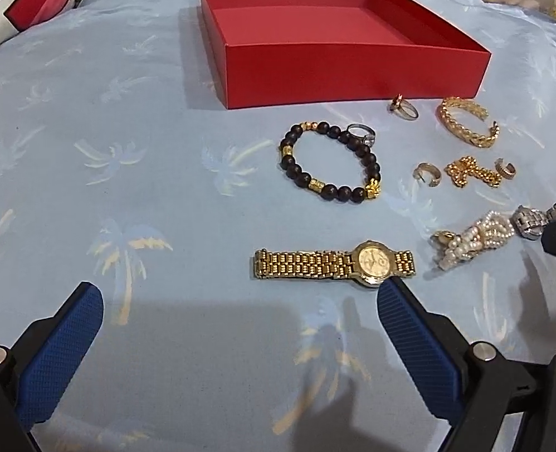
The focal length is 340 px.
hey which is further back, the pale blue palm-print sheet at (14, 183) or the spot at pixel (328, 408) pale blue palm-print sheet at (14, 183)
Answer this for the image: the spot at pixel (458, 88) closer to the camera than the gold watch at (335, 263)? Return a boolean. False
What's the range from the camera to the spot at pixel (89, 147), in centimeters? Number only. 19.2
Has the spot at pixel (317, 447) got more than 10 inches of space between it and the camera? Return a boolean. False
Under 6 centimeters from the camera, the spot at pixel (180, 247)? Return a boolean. False
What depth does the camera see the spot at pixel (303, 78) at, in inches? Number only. 8.7
